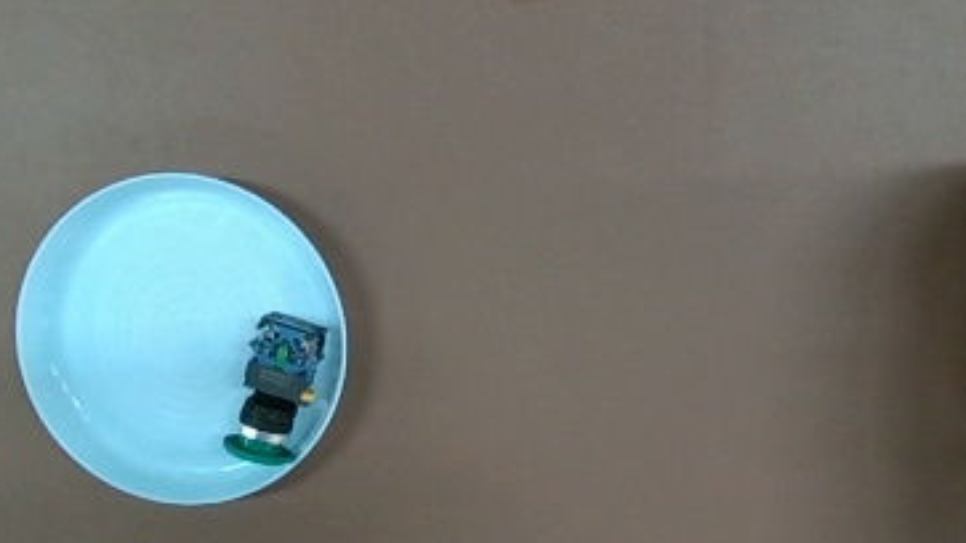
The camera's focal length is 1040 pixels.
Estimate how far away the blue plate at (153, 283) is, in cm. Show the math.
Physical size ≈ 18.5 cm
Edges: (182, 174), (182, 504)
Size in pixels = 504 - 174 = 330 px
Depth = focal length * physical size / size in pixels = 1040 * 18.5 / 330 = 58.3 cm
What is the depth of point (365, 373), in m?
0.584
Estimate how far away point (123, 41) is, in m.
0.566
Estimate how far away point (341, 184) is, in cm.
57.0
